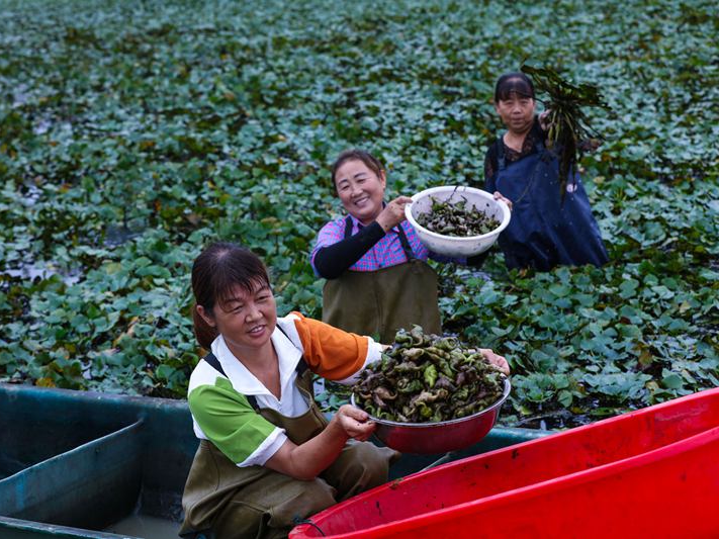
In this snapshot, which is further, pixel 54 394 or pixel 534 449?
pixel 54 394

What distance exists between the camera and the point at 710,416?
275 centimetres

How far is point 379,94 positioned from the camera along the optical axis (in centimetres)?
895

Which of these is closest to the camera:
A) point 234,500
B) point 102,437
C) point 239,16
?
point 234,500

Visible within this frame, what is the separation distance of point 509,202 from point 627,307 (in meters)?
1.09

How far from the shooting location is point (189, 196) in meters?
6.51

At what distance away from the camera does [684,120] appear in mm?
7360

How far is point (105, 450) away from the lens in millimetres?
3237

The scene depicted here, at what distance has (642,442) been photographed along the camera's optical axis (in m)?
2.78

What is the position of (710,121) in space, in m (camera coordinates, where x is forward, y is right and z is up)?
(7.24, 2.86, 1.20)

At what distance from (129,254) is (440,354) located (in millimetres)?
3391

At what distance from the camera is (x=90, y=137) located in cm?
838

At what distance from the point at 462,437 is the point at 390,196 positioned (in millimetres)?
3769

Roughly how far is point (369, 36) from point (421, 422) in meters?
9.96

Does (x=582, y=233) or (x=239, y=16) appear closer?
(x=582, y=233)

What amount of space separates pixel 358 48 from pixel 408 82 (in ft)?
6.79

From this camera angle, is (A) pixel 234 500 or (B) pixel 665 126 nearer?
(A) pixel 234 500

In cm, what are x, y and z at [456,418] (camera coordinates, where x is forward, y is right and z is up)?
(245, 27, -41)

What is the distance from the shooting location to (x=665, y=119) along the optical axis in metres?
7.48

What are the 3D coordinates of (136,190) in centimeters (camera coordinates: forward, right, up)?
(666, -169, 60)

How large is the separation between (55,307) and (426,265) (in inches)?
93.6

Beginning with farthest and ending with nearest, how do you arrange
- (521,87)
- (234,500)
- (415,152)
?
(415,152) → (521,87) → (234,500)

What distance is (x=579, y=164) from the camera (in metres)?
6.51
